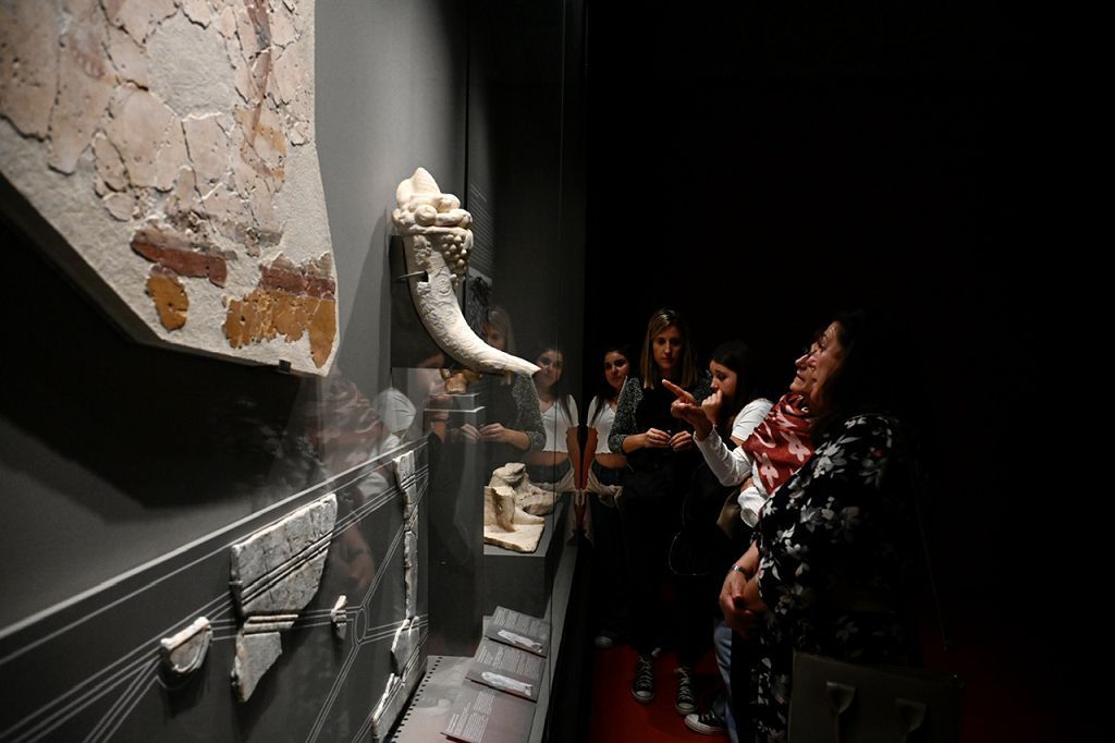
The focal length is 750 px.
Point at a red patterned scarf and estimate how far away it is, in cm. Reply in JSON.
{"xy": [781, 441], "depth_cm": 269.2}
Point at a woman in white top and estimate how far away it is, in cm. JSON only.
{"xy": [605, 498], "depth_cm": 390.1}
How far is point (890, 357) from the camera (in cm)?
215.6
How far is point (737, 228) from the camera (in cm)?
521.6
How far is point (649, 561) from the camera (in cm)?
376.9
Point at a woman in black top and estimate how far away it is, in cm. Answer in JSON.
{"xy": [654, 479], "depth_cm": 351.7}
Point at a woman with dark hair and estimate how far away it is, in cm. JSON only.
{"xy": [831, 530], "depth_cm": 208.8}
